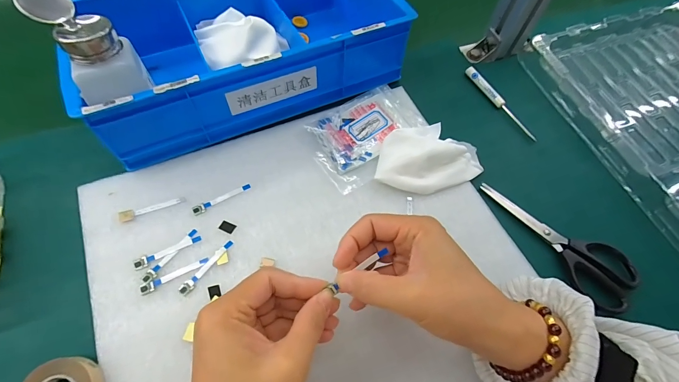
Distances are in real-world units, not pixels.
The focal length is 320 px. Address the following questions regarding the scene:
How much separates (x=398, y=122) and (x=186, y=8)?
31.4cm

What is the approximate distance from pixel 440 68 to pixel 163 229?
39.7 cm

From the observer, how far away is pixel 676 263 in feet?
1.109

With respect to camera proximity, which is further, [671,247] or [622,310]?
[671,247]

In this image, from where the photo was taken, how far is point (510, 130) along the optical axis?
0.408 m

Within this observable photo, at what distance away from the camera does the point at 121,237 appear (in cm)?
30.4

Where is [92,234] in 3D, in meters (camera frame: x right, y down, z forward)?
(-0.232, 0.041, 0.303)

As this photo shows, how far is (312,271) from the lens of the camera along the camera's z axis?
11.58 inches

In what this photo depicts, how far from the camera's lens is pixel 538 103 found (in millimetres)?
430

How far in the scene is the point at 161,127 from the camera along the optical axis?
12.46 inches

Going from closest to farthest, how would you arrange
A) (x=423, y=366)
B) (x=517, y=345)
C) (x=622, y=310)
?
(x=517, y=345), (x=423, y=366), (x=622, y=310)

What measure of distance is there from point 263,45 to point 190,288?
0.272 metres

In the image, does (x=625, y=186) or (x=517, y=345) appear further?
(x=625, y=186)

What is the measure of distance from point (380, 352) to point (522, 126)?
0.318 meters

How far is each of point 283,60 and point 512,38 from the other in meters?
0.318

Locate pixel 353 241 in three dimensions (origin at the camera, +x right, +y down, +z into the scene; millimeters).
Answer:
(11, 38, 242)

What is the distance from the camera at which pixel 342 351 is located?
26.9cm

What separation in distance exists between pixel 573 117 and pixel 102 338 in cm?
55.7

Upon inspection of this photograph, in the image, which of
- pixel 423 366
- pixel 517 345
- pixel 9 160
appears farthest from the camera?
pixel 9 160

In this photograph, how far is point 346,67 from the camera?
0.366 meters

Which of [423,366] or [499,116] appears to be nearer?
[423,366]

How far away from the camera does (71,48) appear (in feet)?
0.822

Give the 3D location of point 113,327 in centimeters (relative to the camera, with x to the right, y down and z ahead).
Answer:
(-18.9, 11.3, 26.9)
